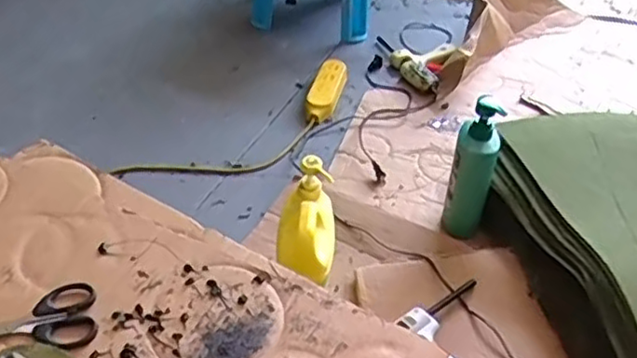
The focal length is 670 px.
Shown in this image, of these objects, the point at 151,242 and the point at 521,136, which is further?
the point at 521,136

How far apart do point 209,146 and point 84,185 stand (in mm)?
612

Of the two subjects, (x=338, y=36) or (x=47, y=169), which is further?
(x=338, y=36)

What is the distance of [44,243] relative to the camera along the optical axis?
2.083 feet

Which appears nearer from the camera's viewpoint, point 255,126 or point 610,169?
point 610,169

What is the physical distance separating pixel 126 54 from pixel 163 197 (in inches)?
16.02

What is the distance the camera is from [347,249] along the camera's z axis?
1098 millimetres

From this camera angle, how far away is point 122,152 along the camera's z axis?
1293 millimetres

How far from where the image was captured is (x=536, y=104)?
4.678 ft

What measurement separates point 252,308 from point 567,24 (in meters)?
1.309

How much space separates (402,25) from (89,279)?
1.208 m

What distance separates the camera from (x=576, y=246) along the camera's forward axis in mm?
946

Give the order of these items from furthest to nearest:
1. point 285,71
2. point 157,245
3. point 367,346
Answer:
point 285,71
point 157,245
point 367,346

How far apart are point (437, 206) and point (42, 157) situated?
0.692 m

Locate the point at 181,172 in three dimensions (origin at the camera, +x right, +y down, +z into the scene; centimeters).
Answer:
(-25.1, -1.3, 122.3)

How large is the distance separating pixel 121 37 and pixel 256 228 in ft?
1.985

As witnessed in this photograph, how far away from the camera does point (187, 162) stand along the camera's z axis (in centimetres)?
129.6

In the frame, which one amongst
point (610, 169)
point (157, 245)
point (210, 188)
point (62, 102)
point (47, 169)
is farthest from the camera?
point (62, 102)

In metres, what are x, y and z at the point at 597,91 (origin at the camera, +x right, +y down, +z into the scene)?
(0.612, -0.191, 1.466)

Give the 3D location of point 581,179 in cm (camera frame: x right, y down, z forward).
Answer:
(40.1, 0.1, 102.0)

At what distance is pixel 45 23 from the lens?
1479 mm

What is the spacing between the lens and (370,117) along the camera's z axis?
1358mm

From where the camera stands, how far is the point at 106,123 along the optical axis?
4.309 feet
